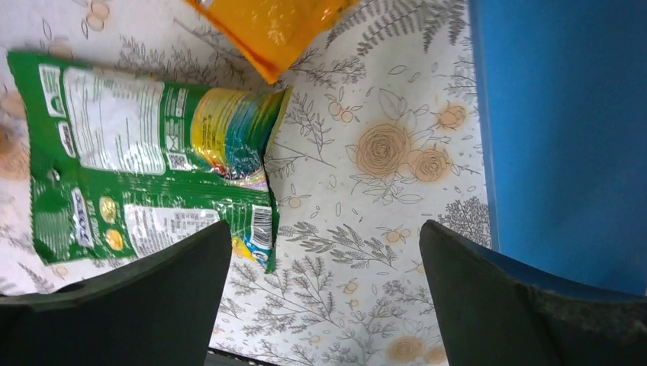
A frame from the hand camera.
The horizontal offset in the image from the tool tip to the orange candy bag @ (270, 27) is 2.5 centimetres left.
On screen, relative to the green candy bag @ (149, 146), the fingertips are lower.
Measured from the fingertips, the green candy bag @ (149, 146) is 11.9 centimetres away.
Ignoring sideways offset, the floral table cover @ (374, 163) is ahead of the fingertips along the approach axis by 9.2 centimetres.
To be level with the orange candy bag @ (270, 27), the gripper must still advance 7.1 centimetres.
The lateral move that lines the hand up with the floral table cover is 3.7 centimetres right.
